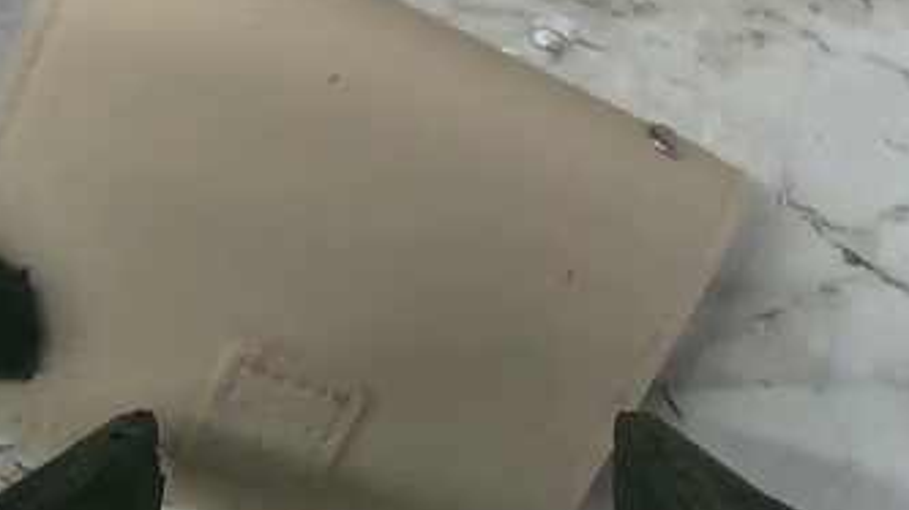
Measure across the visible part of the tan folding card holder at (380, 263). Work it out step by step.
True span ≈ 7.7 cm
Edge pixels: (200, 508), (428, 18)
Span in the image = √((428 − 200)² + (508 − 18)²) = 540 px
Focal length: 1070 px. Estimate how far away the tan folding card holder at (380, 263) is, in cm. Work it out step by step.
Distance = focal length × true span / span in the image = 1070 × 7.7 / 540 = 15.3 cm
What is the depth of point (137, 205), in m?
0.143
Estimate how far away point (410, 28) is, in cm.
14.1
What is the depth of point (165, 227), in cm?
14.4
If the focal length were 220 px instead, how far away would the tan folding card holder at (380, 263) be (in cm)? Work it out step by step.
Distance = focal length × true span / span in the image = 220 × 7.7 / 540 = 3.1 cm
